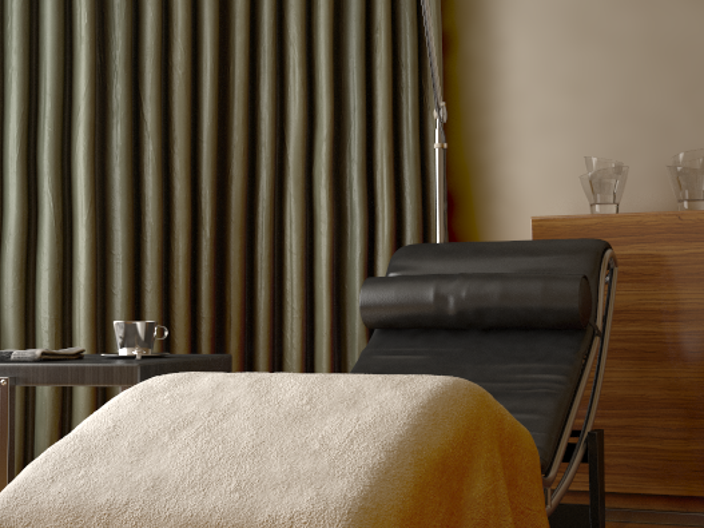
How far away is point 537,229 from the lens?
3.53 metres

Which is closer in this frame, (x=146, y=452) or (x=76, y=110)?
(x=146, y=452)

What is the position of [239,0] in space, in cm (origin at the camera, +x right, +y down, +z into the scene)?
(-35, -83, 370)

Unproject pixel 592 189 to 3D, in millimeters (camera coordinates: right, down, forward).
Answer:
(735, -229, 3574)

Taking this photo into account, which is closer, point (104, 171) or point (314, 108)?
point (104, 171)

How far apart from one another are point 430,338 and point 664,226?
900 mm

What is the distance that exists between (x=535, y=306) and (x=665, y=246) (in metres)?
0.81

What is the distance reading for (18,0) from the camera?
3.42 meters

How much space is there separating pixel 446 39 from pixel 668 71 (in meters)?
0.79

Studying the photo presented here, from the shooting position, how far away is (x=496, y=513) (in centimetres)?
186

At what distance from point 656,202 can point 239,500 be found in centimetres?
257

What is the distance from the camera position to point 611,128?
3896 mm

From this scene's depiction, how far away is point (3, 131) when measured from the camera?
11.3ft

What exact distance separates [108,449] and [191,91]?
2.09m

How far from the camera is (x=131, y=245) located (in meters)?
3.51

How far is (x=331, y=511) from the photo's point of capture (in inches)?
59.9

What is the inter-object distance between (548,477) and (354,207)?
1603mm

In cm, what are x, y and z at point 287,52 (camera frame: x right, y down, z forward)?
(-20, -68, 378)

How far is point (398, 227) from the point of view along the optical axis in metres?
3.89

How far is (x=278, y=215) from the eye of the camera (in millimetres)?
3820

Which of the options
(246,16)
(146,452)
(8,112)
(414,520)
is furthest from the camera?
(246,16)

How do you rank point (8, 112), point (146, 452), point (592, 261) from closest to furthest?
point (146, 452) → point (592, 261) → point (8, 112)
